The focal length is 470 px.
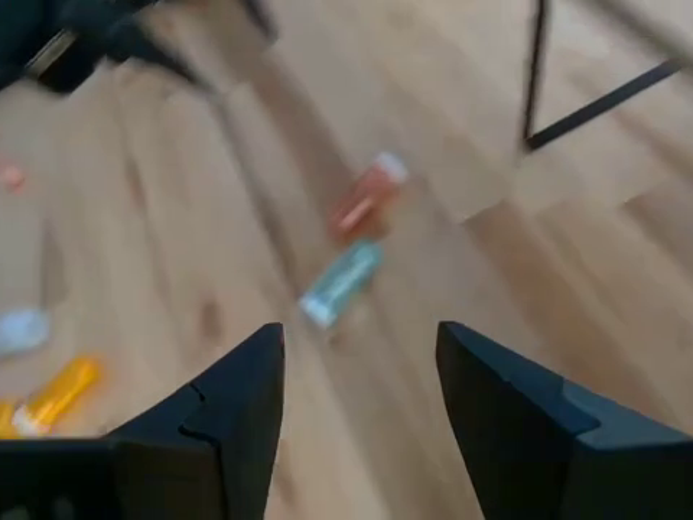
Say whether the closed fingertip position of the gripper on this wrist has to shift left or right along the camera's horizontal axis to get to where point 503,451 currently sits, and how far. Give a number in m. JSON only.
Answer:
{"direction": "right", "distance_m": 0.020}

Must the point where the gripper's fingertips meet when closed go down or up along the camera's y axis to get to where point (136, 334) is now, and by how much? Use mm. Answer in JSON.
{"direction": "down", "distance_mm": 40}

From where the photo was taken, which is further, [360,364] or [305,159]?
[305,159]

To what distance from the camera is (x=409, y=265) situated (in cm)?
33.1

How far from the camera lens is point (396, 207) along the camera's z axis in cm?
35.4

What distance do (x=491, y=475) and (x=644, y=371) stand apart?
0.239 metres

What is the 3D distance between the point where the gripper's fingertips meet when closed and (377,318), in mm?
213

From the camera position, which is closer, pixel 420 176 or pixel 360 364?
pixel 360 364

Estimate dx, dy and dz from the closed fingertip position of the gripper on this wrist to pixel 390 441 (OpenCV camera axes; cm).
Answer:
(2.1, 9.2, 17.6)

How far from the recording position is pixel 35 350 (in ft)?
1.244

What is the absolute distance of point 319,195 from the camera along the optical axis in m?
0.376

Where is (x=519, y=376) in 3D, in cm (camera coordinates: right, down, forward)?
(2.8, 1.9, 7.7)

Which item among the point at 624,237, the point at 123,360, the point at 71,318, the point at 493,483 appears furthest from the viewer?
the point at 71,318

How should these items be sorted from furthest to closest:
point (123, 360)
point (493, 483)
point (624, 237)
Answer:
point (123, 360), point (624, 237), point (493, 483)

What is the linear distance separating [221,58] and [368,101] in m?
0.185

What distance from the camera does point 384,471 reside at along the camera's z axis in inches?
10.96

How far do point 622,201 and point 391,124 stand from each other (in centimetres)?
17.8

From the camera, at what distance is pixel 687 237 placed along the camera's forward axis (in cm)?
29.5

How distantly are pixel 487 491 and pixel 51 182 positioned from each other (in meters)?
0.522

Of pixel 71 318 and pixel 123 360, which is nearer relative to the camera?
pixel 123 360

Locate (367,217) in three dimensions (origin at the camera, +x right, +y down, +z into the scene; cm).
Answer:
(1.5, -3.2, 35.7)

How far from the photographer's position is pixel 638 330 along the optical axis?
279 millimetres

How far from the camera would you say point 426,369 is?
0.298m

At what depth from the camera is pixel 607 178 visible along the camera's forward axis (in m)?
0.323

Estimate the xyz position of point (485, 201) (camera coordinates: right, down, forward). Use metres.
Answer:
(0.099, -0.042, 0.338)

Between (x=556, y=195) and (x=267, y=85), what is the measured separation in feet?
0.917

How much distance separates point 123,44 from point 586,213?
31.2 centimetres
